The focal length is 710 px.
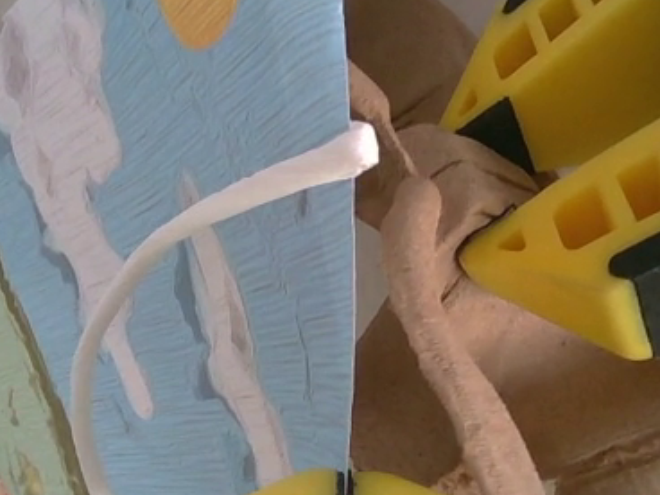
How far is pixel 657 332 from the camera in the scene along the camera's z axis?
0.131m

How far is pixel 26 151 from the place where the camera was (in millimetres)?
171

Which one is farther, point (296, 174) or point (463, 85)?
point (463, 85)

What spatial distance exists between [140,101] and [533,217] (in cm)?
7.7

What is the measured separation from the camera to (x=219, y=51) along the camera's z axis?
0.367 feet

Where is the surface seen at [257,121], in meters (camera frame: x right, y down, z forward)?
(-0.011, -0.019, 0.107)

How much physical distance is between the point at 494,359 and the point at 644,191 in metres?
0.054

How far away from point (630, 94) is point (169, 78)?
0.099 metres

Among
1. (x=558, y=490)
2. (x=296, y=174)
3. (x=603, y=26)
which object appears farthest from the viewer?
(x=558, y=490)

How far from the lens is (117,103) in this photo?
13.8 centimetres

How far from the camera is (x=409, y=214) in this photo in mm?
112

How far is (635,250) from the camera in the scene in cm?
11.6

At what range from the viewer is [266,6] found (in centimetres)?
10.2

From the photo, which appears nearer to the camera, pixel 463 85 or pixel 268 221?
pixel 268 221

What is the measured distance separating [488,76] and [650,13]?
34 mm

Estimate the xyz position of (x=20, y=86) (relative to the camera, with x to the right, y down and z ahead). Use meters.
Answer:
(-0.072, -0.038, 0.165)

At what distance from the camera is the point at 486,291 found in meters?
0.151

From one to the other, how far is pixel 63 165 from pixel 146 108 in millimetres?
39

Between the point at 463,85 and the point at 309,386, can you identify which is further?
the point at 463,85

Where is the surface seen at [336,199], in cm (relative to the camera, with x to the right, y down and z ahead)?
(0.1, -0.6, 9.4)

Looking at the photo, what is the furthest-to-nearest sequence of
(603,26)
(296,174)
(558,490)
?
(558,490) > (603,26) > (296,174)

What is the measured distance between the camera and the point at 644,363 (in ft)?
0.490

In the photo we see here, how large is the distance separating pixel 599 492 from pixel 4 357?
17.3cm
